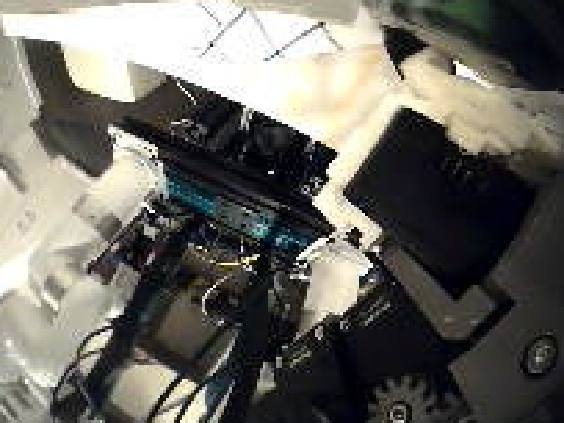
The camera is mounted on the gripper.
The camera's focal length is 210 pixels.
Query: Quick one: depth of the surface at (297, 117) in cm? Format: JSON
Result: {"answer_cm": 28.4}
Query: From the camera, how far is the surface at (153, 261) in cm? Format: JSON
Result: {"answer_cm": 36.0}
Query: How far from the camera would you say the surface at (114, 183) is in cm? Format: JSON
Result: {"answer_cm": 31.2}
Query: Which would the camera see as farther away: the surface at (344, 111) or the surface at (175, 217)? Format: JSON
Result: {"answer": "surface at (175, 217)"}
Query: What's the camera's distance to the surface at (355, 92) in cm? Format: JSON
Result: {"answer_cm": 23.2}
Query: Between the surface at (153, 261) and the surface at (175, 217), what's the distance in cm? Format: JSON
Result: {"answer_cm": 18.2}
